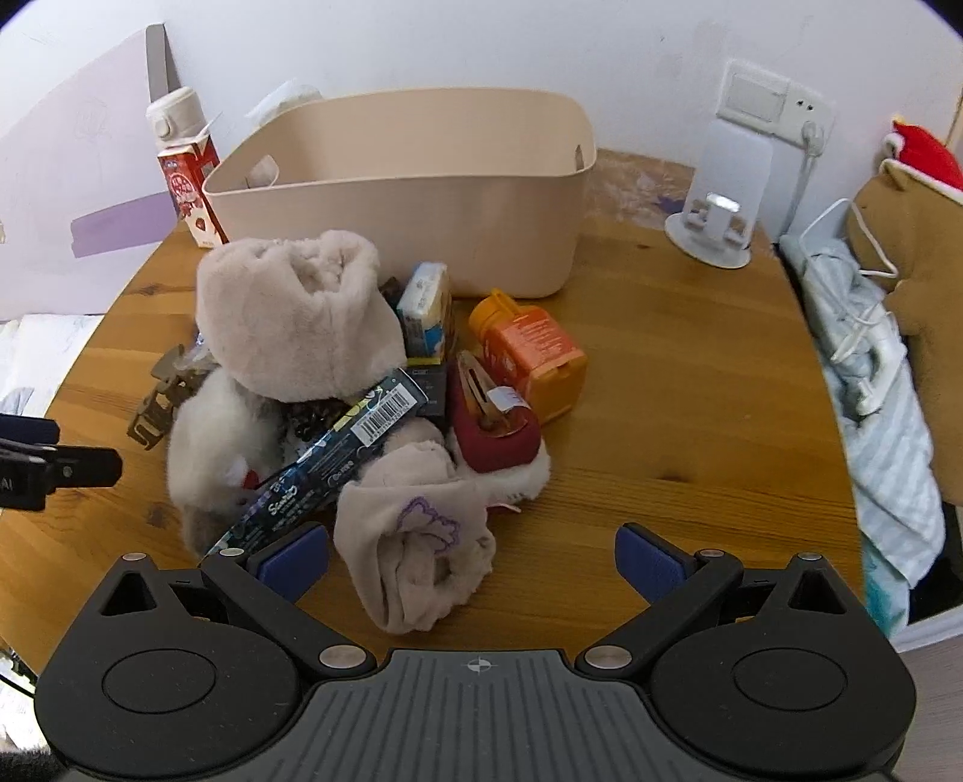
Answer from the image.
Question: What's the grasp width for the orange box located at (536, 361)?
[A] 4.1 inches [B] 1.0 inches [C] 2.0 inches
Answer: [C] 2.0 inches

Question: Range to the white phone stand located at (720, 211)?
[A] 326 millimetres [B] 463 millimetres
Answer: [A] 326 millimetres

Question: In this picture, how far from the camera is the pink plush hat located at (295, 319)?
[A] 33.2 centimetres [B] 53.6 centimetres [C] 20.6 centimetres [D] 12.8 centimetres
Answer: [C] 20.6 centimetres

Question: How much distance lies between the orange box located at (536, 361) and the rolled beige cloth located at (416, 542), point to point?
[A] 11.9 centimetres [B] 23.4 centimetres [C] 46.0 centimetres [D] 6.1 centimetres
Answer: [A] 11.9 centimetres

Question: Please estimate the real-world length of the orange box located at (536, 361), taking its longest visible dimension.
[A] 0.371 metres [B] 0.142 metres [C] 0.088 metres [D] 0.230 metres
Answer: [C] 0.088 metres

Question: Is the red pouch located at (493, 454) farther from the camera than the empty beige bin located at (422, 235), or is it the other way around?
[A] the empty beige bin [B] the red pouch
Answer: [A] the empty beige bin

